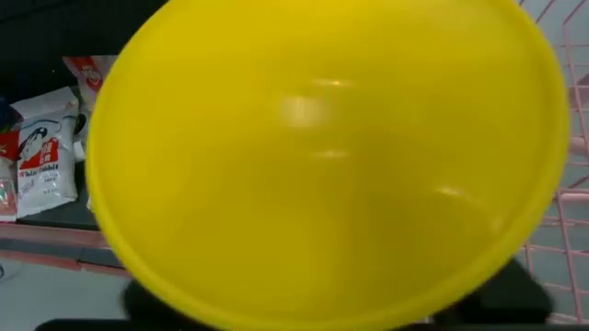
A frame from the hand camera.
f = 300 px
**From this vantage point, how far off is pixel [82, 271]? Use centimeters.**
105.4

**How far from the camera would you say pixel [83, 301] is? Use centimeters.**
101.0

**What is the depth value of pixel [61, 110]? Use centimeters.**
55.7

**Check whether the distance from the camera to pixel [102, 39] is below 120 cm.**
Yes

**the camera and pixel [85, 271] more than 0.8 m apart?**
Yes

